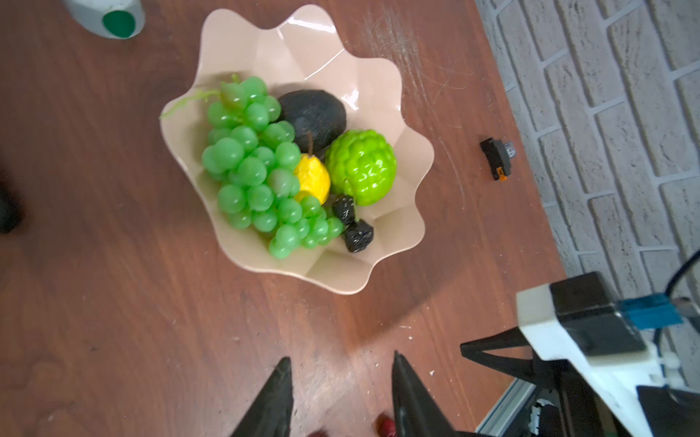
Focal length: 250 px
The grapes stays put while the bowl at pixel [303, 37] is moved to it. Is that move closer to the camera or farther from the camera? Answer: closer
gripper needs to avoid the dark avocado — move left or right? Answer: right
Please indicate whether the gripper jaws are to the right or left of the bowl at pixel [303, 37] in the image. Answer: right
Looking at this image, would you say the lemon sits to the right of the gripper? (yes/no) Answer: no
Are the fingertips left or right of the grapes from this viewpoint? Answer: right
